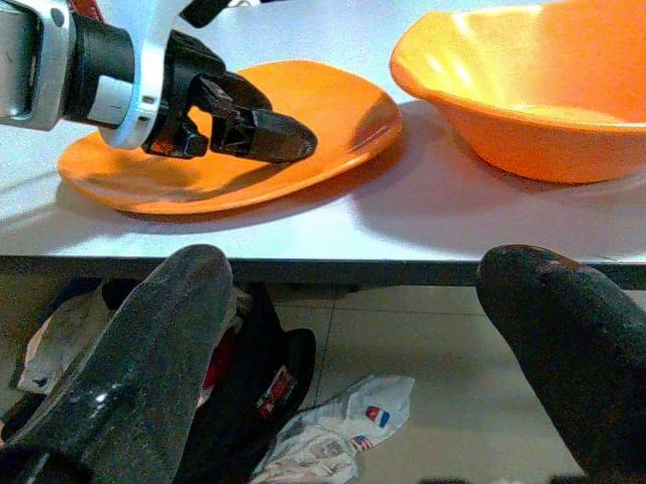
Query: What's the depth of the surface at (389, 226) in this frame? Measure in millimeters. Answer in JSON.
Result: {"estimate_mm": 199}
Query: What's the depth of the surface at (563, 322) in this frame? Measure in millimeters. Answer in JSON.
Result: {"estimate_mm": 71}
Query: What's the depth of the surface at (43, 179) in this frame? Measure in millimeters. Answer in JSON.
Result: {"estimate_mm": 281}
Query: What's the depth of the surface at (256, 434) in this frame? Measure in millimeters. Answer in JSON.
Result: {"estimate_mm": 770}
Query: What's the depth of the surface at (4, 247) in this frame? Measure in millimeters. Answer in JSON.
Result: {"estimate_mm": 226}
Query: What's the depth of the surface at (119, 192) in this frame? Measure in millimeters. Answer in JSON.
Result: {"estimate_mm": 238}
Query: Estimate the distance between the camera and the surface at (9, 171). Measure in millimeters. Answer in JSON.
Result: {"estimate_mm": 297}
